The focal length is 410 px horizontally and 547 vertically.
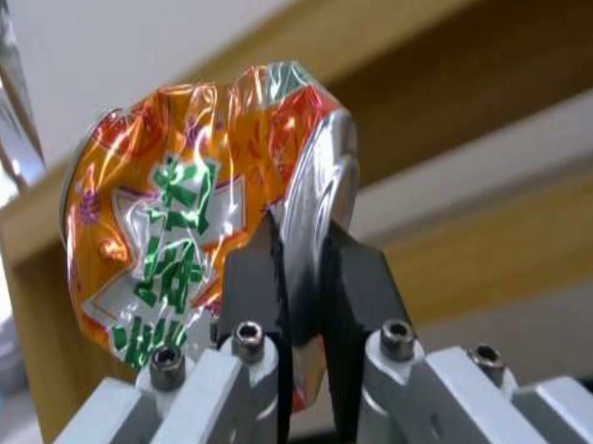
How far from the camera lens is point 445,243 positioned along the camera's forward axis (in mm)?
487

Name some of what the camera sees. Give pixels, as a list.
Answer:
- can (193, 221)

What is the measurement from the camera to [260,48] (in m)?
0.526

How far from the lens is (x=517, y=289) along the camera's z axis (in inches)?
18.78

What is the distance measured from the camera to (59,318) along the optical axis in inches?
33.96

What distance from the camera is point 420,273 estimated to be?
50.0cm

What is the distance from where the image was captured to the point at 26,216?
730mm

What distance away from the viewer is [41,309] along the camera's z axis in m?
0.829

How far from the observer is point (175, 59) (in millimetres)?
1295
